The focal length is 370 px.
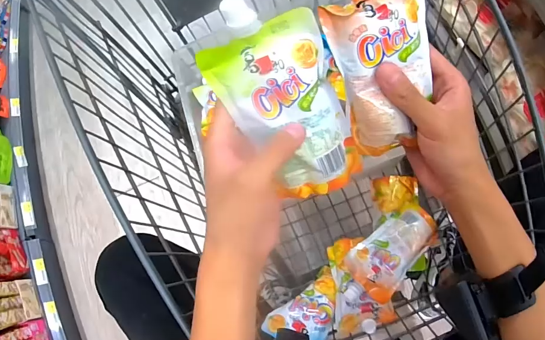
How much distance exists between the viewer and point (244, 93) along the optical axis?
259mm

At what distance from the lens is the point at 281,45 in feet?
0.798

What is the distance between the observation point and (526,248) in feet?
0.811

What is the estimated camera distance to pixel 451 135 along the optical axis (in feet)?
0.805

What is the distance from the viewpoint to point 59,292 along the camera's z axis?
108.6 centimetres

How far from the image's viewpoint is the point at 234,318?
0.263 m

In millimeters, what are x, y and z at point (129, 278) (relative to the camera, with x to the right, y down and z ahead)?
(-179, 132, 427)

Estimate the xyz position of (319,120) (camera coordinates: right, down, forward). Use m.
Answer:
(0.033, -0.036, 0.267)

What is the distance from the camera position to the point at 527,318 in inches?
9.21

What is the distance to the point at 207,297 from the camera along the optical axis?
0.855 ft

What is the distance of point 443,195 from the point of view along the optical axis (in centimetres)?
28.1

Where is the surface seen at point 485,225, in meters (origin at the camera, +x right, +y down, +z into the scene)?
(0.169, 0.038, 0.258)
